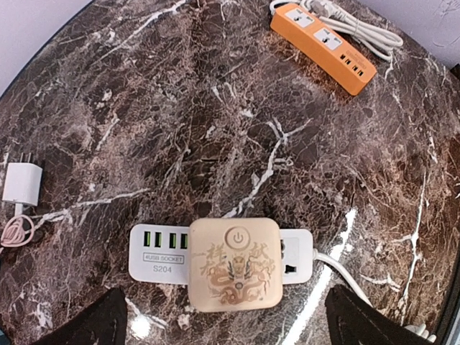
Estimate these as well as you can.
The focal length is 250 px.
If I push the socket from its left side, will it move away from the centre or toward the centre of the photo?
Toward the centre
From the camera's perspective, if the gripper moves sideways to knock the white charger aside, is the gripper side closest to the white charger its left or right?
Left
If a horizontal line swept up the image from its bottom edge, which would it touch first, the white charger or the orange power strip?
The white charger
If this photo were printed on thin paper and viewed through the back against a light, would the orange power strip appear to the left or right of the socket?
Left
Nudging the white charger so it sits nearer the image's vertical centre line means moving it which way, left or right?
Right
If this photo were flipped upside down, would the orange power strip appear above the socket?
No
